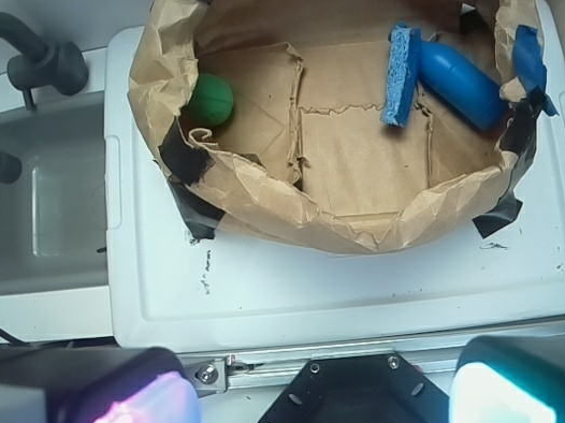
Can you estimate how wide the blue sponge actually is? No need to be exact. 22 mm.
Determine the length of the blue sponge. No need to be exact. 72 mm.
What's the camera's distance to the crumpled brown paper bowl? No need to be exact. 159 mm.
How far does the blue sponge lie from the point of view of this shot? No need to be exact. 257 mm.
Need to know the nearer one: the grey tub or the green ball. The green ball.
